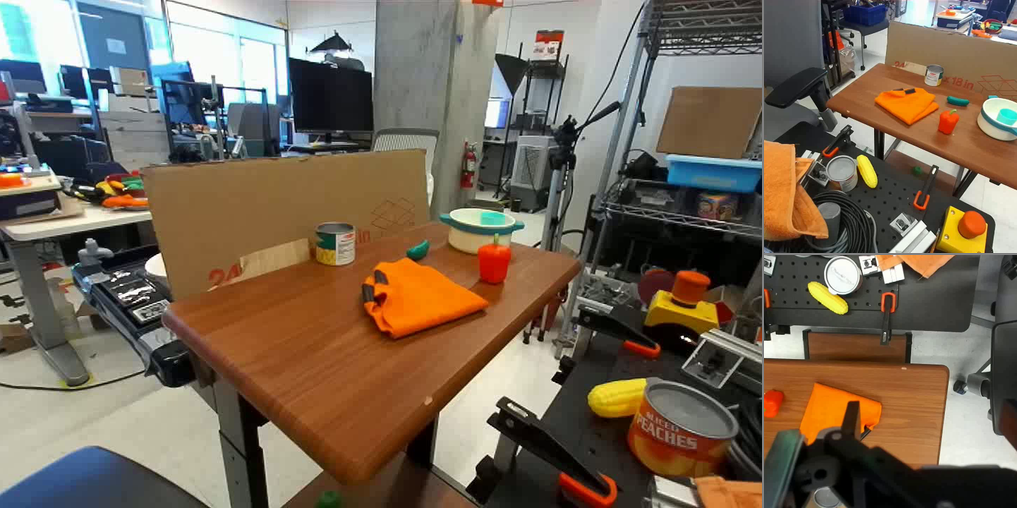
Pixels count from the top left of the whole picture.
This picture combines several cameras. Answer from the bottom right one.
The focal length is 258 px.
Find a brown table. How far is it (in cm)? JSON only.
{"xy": [914, 413], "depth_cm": 58.1}
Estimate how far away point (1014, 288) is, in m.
0.698
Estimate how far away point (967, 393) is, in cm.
133.4
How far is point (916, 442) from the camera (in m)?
0.606
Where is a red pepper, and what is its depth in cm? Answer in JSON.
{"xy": [769, 403], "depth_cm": 53.4}
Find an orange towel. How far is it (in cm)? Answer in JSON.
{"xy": [834, 404], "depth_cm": 57.6}
